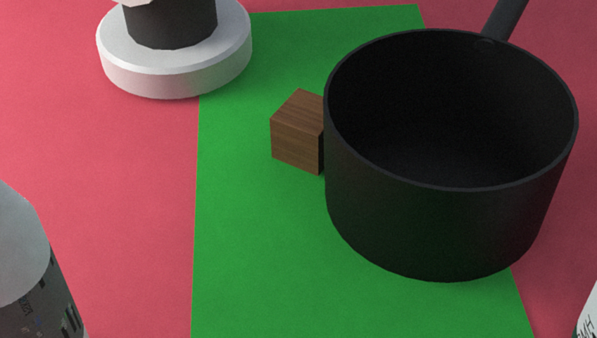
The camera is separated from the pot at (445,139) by 0.59 m.
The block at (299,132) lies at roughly 0.54 m from the camera.
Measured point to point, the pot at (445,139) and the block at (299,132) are 0.13 m apart.
